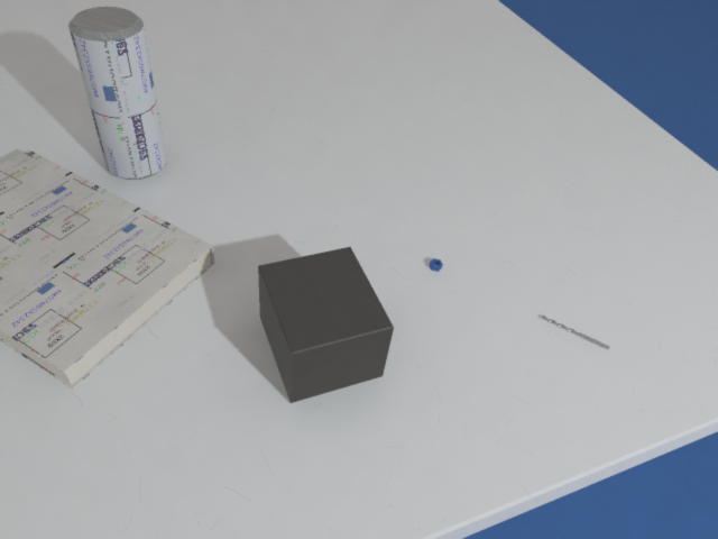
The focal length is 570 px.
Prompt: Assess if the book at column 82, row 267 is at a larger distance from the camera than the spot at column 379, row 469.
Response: Yes.

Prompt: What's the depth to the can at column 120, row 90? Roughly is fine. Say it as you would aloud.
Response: Four hundred forty-seven millimetres.

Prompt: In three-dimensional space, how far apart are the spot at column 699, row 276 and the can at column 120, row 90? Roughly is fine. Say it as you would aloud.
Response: Five hundred seven millimetres.

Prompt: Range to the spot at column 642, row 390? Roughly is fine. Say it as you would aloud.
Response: Four hundred nine millimetres.

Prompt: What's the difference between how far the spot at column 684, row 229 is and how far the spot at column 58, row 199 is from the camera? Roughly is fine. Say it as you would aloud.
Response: Eighty-six millimetres.

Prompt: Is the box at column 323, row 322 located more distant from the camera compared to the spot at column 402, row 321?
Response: No.

